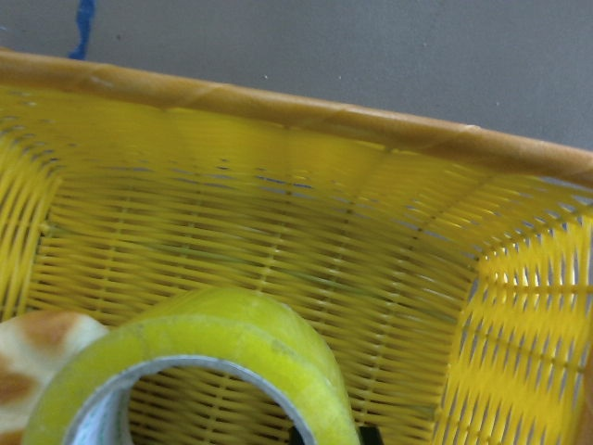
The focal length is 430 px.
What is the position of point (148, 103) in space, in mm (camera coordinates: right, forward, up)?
(-55, 159, 44)

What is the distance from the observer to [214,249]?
0.21m

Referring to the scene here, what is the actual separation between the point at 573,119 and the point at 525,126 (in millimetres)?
23

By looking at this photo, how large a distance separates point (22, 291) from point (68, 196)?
0.05 meters

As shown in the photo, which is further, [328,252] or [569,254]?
[328,252]

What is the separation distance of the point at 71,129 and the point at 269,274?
109 millimetres

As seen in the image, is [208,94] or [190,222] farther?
[190,222]

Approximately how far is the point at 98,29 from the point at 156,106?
108mm

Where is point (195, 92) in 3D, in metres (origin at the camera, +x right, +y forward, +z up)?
(-0.036, 0.153, 0.046)

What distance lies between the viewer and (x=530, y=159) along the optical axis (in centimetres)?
14.8

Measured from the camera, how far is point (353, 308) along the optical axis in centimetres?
20.5

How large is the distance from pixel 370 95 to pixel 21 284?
0.20 meters

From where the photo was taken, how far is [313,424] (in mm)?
106

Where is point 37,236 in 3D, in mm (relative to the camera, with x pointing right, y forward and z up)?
(-131, 216, -8)

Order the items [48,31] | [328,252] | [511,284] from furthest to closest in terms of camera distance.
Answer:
[48,31] > [328,252] > [511,284]

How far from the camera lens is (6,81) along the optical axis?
0.16 metres

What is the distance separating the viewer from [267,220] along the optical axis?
21.0cm

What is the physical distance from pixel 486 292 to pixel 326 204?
0.08 m

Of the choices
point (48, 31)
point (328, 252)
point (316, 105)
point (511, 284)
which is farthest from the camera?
point (48, 31)

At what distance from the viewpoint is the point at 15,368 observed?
178 millimetres

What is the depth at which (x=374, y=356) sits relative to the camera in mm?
204

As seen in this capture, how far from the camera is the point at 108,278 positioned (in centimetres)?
21.4

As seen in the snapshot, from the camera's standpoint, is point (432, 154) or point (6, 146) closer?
point (432, 154)
